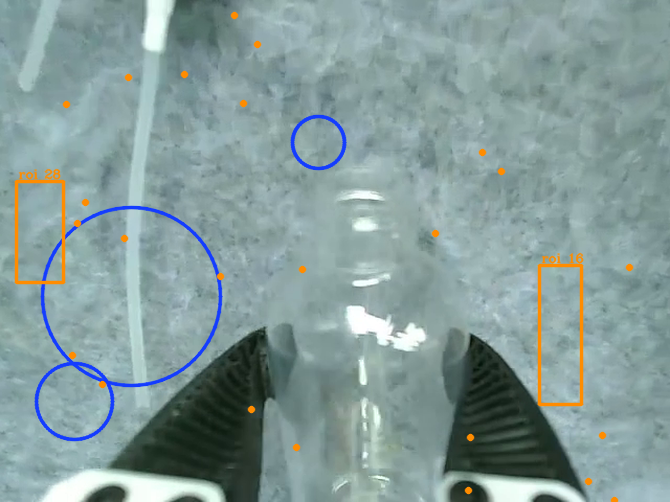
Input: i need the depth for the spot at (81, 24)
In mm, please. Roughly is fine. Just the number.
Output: 111
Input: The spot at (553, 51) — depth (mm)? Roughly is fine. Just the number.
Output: 110
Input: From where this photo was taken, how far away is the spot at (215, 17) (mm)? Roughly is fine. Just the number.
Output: 110
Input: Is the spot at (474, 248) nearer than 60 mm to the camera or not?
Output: no
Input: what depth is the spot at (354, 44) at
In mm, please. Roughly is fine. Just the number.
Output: 110
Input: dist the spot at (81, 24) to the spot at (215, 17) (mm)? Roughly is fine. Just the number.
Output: 32
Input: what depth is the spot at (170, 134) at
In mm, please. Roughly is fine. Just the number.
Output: 118
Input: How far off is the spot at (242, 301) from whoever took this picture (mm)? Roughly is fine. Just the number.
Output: 132
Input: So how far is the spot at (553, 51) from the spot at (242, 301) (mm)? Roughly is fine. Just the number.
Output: 100
